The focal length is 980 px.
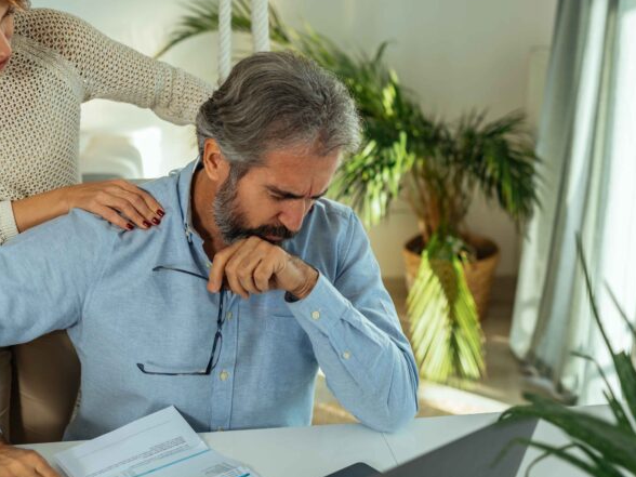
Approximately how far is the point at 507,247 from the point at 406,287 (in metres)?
0.47

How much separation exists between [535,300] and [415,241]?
56 cm

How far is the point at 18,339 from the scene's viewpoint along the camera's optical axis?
1564 mm

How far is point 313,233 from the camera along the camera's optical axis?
5.43 feet

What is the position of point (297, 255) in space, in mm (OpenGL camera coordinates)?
(-33, -28, -1627)

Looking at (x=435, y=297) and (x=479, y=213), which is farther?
(x=479, y=213)

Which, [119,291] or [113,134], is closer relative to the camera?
[119,291]

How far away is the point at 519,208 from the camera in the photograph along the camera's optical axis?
3317 mm

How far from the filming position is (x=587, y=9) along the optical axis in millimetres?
3104

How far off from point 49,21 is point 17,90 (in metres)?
0.19

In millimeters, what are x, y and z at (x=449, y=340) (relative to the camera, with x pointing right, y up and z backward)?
(448, -347, -3414)

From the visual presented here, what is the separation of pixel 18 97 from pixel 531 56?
2.54 metres

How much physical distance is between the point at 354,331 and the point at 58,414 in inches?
28.7

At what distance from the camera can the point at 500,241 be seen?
4.26 metres

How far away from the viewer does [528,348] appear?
11.7ft

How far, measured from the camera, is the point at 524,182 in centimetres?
334

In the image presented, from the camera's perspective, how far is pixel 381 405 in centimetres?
148

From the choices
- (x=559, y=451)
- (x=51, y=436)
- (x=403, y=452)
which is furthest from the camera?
(x=51, y=436)

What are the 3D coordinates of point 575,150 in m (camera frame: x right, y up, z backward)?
(0.81, 0.28, -3.16)

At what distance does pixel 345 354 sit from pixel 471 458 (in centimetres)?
44

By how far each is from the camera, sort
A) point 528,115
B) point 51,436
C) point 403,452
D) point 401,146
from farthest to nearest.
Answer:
point 528,115
point 401,146
point 51,436
point 403,452

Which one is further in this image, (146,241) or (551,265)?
(551,265)

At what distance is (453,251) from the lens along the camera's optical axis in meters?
3.49
